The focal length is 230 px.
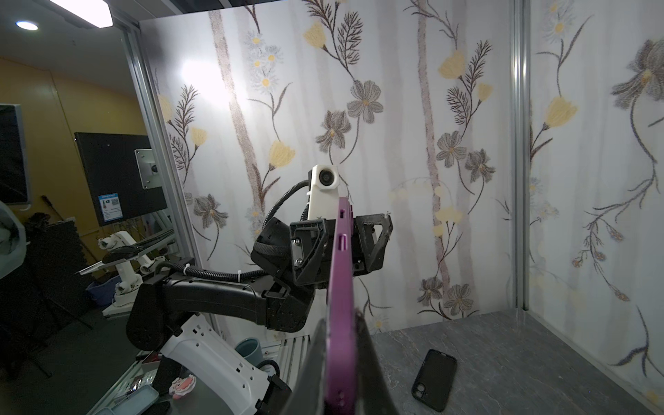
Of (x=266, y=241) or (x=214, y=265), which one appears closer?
(x=266, y=241)

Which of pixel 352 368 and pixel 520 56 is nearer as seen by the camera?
pixel 352 368

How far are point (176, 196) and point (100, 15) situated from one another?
1.303ft

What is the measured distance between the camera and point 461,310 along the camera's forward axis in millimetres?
809

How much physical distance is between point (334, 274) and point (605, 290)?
2.632ft

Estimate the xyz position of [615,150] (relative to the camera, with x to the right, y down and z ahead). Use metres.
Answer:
(0.587, -0.097, 0.500)

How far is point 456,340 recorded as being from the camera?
68.6 cm

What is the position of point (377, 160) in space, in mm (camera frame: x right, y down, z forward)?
(113, -109, 711)

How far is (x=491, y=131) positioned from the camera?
71.1cm

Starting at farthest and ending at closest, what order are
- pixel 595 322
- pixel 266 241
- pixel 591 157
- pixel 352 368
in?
pixel 595 322 > pixel 591 157 > pixel 266 241 > pixel 352 368

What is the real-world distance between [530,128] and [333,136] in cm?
57.4

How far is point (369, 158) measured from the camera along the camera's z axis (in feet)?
2.321

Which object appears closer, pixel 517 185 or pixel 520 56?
pixel 520 56

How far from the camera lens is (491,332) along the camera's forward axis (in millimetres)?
693

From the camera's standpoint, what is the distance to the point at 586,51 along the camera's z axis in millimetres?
523

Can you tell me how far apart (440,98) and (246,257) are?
0.738 meters

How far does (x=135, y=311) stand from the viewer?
0.358 m

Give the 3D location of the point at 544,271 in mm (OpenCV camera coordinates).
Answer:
(616, 207, 712)

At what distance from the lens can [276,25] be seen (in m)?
0.629

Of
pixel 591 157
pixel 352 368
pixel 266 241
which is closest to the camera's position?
pixel 352 368

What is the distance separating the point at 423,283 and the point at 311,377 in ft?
2.659

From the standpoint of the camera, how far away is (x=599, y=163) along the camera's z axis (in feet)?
1.744

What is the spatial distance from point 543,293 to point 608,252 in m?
0.240
